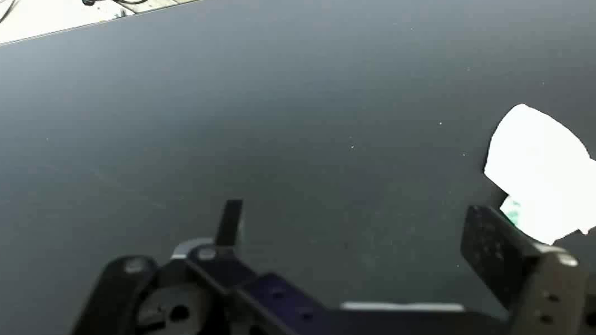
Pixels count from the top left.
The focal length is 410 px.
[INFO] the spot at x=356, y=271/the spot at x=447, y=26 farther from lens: the spot at x=356, y=271
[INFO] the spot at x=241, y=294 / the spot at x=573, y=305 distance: 7 cm
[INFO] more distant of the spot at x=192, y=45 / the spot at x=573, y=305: the spot at x=192, y=45
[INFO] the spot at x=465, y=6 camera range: 51 cm
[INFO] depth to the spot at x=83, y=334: 8 cm
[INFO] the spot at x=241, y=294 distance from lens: 9 cm
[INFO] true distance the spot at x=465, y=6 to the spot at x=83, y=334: 55 cm
